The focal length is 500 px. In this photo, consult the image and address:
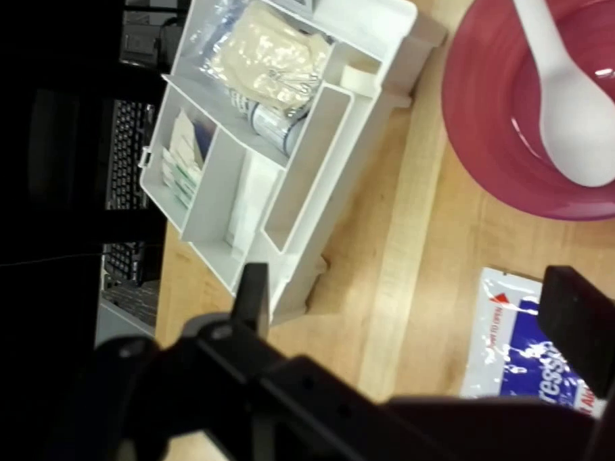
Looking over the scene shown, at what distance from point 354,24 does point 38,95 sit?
2.228 ft

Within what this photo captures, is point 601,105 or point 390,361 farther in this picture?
point 390,361

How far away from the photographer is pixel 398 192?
0.31 m

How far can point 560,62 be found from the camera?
0.22 m

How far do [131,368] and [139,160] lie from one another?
931 mm

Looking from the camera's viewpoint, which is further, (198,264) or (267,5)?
(198,264)

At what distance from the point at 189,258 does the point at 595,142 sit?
36.1 centimetres

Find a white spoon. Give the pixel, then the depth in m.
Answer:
[584, 130], 0.226 m

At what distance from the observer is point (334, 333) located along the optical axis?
1.168 feet

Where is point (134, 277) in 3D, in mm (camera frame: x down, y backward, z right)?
(100, -1062, -367)

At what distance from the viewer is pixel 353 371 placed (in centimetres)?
34.6

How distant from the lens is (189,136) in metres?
0.40

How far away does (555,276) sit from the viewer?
0.15 meters

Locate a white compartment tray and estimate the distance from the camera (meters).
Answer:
(321, 207), 0.305 meters

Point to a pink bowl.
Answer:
(591, 203)

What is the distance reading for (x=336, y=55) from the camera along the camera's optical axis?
29.0 centimetres

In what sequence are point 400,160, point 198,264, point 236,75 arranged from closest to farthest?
point 400,160 < point 236,75 < point 198,264

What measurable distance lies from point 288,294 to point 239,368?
0.24 metres

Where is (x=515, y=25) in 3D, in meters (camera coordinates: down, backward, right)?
(-0.099, -0.237, 0.100)

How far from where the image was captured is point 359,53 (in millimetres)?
293
